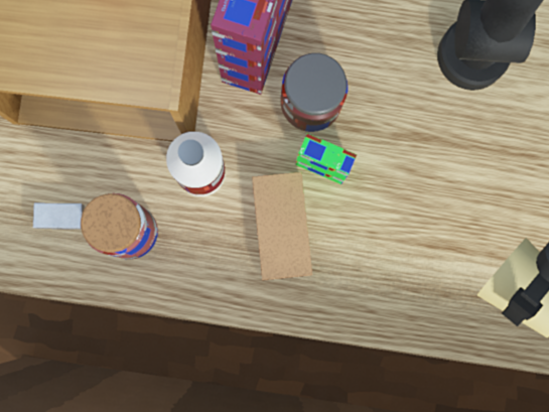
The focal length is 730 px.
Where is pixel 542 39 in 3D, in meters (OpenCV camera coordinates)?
(0.387, -0.240, 1.040)

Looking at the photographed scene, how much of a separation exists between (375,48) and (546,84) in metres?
0.251

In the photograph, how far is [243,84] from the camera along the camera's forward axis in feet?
3.271

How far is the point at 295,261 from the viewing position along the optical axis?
965mm

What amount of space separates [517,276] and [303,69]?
1.260 feet

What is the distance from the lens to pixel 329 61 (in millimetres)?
929

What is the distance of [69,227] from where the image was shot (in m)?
0.977

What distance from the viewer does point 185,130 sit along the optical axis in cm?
92.7

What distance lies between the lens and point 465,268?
39.36 inches

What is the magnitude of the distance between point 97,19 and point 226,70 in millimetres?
186

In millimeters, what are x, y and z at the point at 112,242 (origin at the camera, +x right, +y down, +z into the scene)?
(-190, 43, 858)

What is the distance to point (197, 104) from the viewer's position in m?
1.014

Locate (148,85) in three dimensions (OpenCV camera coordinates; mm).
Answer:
(-142, -137, 830)

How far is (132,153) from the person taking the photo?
1011 mm

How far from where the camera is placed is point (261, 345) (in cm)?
172.6
